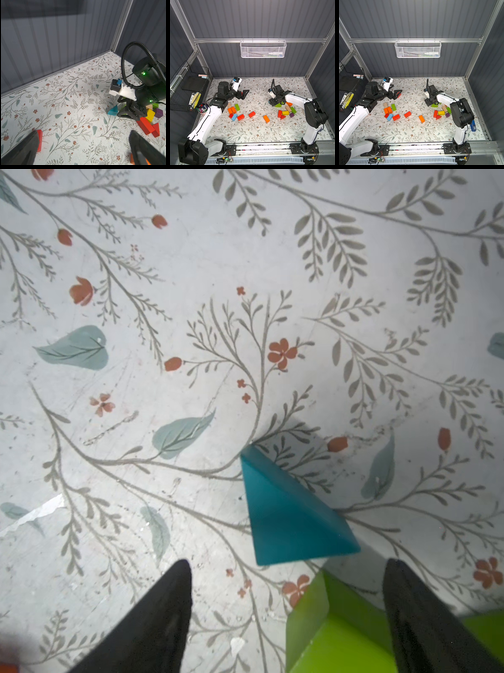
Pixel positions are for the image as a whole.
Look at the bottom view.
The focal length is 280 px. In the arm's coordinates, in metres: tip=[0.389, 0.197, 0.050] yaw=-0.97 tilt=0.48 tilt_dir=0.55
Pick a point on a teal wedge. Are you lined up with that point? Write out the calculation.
Teal wedge: at (290, 514)
Going straight down, the gripper lands at: (291, 557)
Gap right in the picture ≈ -0.001 m
Gap up in the picture ≈ 0.016 m
Picture right, in the arm's axes = (cos(yaw), sin(yaw)) = (cos(-0.97), sin(-0.97)) = (0.565, -0.825)
Picture up, in the arm's axes = (-sin(yaw), cos(yaw)) = (0.825, 0.565)
Move = gap right × picture right + gap up × picture up = -0.001 × (0.565, -0.825) + 0.016 × (0.825, 0.565) = (0.013, 0.010) m
New position = tip + move = (0.389, 0.197) + (0.013, 0.010) = (0.402, 0.207) m
Distance to move = √(0.013² + 0.010²) = 0.016 m
Lined up (within 0.02 m)? 0.016 < 0.02, so yes
